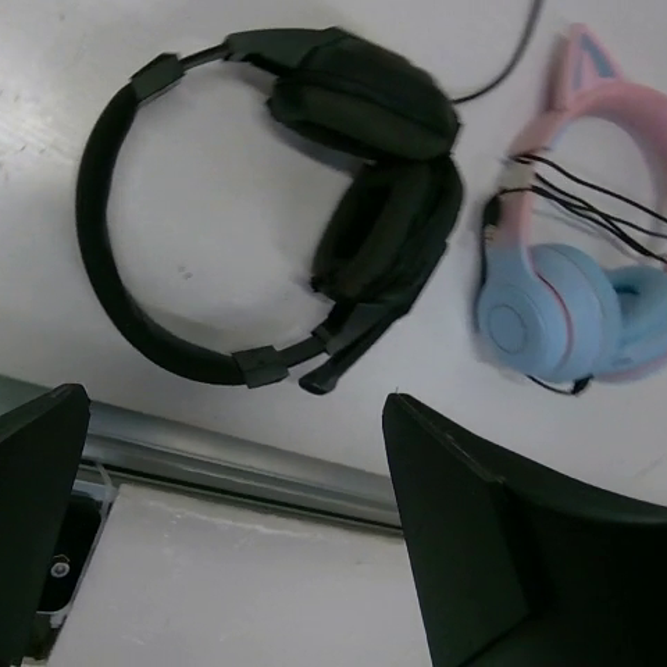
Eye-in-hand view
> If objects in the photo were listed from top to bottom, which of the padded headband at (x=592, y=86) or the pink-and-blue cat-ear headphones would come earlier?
the padded headband
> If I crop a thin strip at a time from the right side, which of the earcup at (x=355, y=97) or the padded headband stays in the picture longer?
the earcup
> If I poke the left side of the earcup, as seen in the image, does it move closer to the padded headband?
yes
